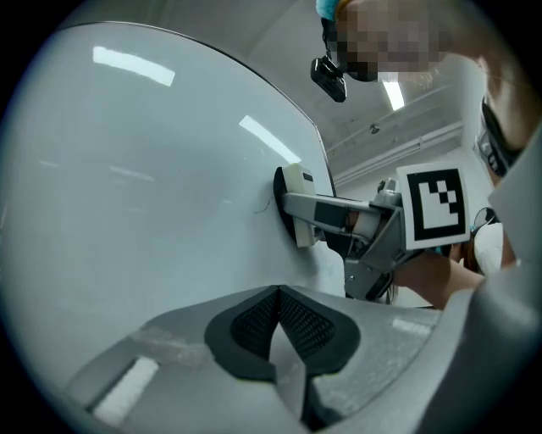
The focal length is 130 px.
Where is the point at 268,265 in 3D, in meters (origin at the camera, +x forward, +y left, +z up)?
(0.141, 0.005, -0.054)

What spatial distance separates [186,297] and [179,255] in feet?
0.111

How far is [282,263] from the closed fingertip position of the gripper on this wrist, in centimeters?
4.6

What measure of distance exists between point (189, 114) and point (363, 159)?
276.9 centimetres

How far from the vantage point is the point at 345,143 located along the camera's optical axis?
5.951 ft

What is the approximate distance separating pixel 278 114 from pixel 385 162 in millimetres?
2621

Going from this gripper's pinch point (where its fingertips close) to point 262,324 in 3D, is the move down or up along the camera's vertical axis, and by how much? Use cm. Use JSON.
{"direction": "down", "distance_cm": 2.1}

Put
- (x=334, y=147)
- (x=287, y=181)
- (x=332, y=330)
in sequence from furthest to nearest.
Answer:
(x=334, y=147) > (x=287, y=181) > (x=332, y=330)

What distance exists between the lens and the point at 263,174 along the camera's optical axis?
0.172 meters

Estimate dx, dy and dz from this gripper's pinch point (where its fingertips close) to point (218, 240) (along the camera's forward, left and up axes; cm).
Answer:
(0.2, 5.7, 3.3)

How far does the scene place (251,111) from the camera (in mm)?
193

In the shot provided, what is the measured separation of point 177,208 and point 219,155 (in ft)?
0.258

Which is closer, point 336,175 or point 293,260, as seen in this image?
point 293,260

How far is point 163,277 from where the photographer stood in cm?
7.4

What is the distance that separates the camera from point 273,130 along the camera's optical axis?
224 mm

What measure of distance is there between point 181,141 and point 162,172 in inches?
1.66

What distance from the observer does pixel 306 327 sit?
2.55 inches

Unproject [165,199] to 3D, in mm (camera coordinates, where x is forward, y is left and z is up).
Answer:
(88, 89, 16)

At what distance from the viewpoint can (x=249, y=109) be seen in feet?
0.628

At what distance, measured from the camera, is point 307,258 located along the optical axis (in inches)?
7.55

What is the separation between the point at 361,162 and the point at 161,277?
9.319 feet

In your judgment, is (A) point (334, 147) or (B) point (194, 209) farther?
(A) point (334, 147)

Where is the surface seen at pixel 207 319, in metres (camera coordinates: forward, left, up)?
(0.051, 0.033, -0.052)

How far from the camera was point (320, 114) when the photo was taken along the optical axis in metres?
1.550

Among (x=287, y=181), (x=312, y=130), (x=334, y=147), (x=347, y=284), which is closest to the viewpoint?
(x=347, y=284)

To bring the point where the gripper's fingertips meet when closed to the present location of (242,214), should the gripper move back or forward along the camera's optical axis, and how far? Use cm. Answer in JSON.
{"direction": "forward", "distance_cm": 2.5}

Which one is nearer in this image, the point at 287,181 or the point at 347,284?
the point at 347,284
